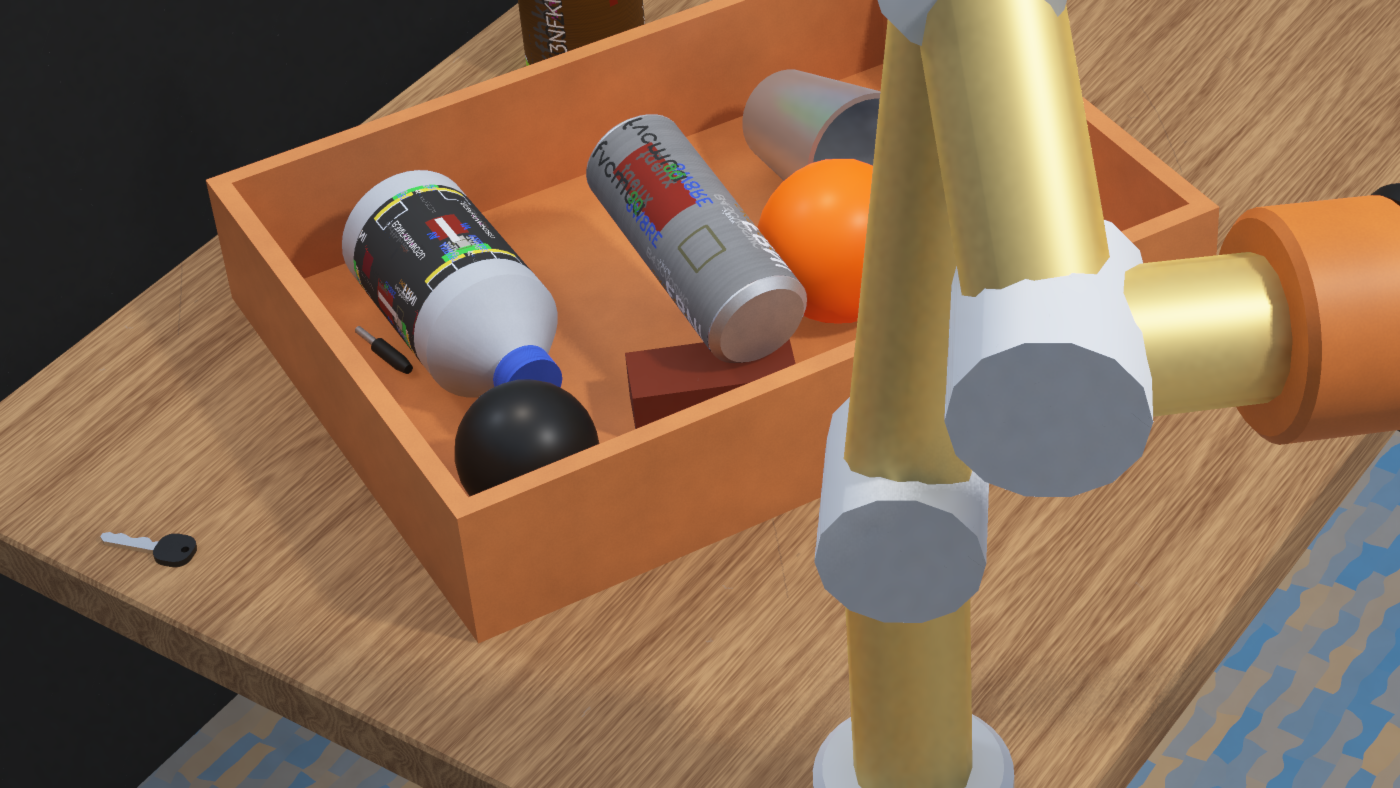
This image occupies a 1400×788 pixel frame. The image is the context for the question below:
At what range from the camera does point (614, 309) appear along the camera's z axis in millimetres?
1433

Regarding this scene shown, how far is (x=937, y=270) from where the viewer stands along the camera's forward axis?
0.947m

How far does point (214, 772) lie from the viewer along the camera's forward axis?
2.216 meters

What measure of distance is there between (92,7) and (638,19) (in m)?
0.487

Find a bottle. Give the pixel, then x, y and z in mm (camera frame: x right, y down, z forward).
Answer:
[450, 285], at (-119, -52, 1347)

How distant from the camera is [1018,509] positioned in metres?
1.302

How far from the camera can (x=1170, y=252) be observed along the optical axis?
1.344 meters

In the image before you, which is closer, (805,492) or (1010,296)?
(1010,296)

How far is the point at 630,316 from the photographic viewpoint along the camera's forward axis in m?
1.428

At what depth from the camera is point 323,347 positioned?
1.321 meters

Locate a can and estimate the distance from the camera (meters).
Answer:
[696,239], 1.333 meters

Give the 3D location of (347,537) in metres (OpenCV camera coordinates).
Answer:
(-0.164, 0.067, 1.320)

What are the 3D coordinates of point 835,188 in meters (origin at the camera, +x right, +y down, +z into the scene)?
(0.065, -0.099, 1.363)

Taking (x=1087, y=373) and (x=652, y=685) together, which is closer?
(x=1087, y=373)

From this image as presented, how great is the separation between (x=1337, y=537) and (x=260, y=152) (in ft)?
3.053

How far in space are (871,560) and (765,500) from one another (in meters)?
0.281

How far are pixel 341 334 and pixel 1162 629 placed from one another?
39.8 cm

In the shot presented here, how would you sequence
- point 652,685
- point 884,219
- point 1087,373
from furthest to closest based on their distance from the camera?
point 652,685 > point 884,219 > point 1087,373

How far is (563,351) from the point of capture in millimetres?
1410
